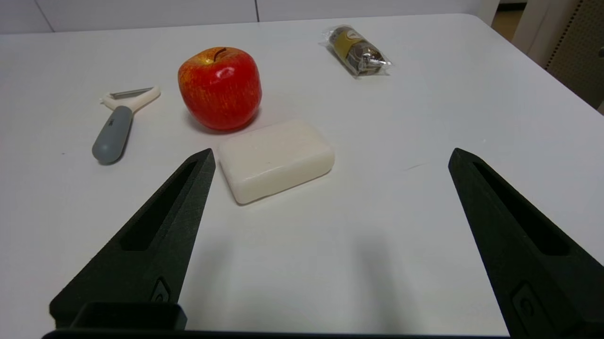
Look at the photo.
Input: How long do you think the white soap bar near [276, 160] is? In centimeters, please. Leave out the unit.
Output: 9.3
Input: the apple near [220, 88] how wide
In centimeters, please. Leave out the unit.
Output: 7.7
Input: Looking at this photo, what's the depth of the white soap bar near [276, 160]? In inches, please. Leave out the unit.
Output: 10.2
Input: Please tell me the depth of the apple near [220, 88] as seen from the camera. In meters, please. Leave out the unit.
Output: 0.287
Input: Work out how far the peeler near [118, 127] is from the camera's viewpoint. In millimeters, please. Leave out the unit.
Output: 327
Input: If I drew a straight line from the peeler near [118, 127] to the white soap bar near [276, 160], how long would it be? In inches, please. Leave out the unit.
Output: 7.6
